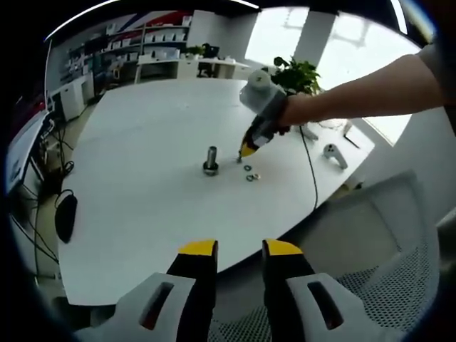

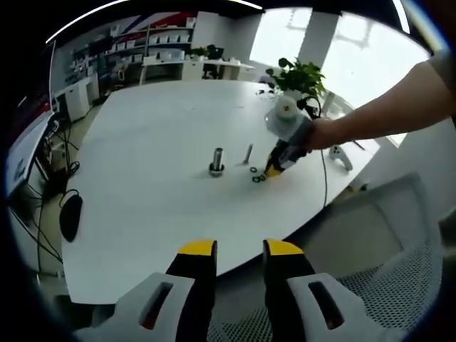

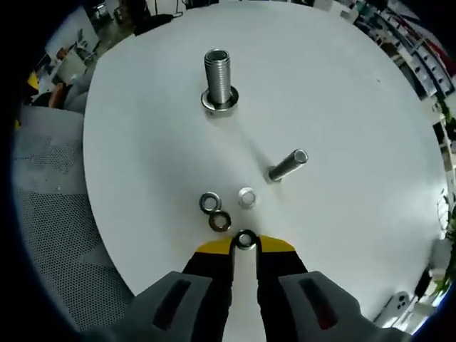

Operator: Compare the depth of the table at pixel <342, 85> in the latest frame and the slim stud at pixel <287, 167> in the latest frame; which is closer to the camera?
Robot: It looks like the slim stud is nearer.
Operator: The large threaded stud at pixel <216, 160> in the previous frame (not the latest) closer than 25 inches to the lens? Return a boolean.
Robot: true
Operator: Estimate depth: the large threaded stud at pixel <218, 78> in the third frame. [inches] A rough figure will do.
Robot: Its depth is about 4 inches.
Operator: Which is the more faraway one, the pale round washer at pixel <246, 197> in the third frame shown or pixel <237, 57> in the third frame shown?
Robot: pixel <237, 57> in the third frame shown
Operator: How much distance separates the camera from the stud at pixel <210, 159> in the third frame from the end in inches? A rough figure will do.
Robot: Maybe 13 inches.
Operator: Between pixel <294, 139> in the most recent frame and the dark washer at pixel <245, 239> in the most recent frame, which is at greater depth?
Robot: That would be pixel <294, 139> in the most recent frame.
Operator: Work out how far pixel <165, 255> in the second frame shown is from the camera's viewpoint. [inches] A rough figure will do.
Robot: Pixel <165, 255> in the second frame shown sits about 8 inches away.
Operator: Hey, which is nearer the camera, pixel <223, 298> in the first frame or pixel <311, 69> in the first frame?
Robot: Looks like pixel <223, 298> in the first frame.
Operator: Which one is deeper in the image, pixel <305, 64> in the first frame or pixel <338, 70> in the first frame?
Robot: Pixel <338, 70> in the first frame, it's more distant.
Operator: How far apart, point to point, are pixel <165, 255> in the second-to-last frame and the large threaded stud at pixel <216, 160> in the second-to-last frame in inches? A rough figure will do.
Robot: Roughly 9 inches.
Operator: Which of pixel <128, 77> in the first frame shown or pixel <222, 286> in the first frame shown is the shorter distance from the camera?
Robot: Closer: pixel <222, 286> in the first frame shown
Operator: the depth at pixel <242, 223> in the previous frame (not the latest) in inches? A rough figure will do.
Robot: Approximately 11 inches.
